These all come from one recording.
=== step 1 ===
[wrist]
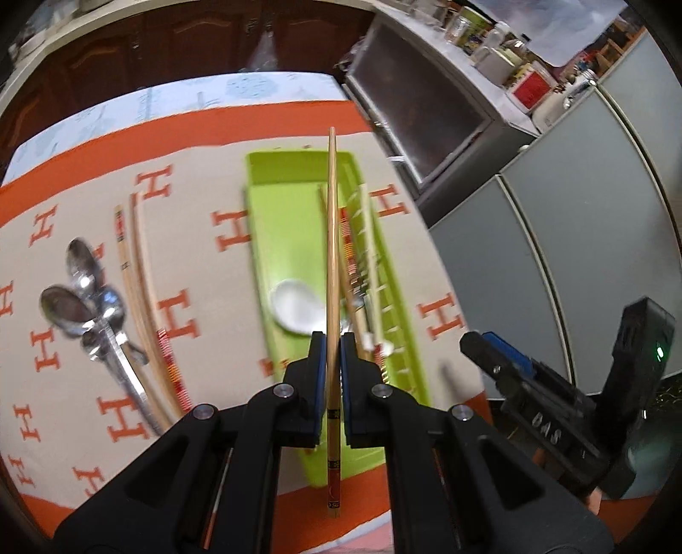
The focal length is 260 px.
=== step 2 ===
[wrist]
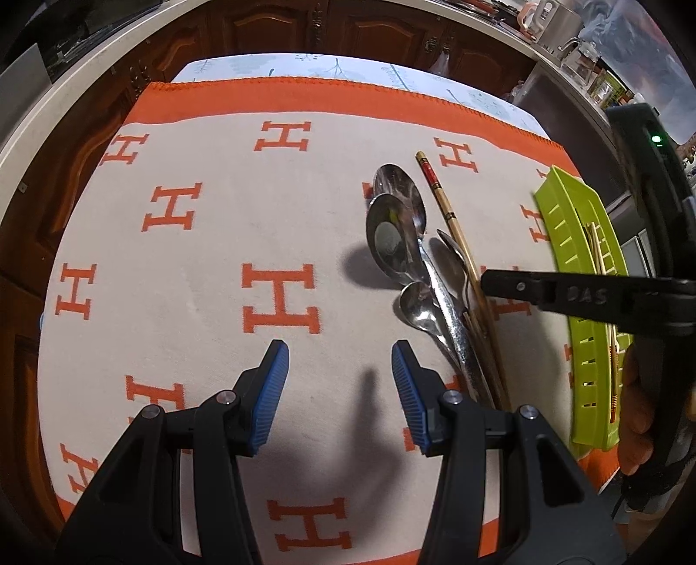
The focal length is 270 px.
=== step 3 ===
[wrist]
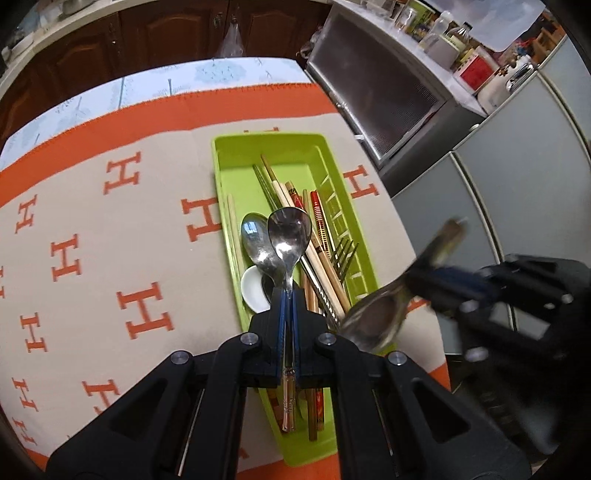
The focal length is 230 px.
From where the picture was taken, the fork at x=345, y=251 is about 21.0 centimetres away.
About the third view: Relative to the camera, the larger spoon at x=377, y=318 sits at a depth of 12.9 centimetres.
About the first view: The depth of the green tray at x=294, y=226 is 26.5 centimetres.
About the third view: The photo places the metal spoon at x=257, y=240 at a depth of 18.8 centimetres.
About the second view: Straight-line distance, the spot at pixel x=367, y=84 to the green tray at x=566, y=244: 29.5 centimetres.
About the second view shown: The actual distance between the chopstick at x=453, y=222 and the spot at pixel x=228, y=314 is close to 17.9 centimetres.
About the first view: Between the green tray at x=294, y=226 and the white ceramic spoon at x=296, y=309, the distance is 8.9 centimetres.
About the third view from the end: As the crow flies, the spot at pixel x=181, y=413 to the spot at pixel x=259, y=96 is 42.5 centimetres.
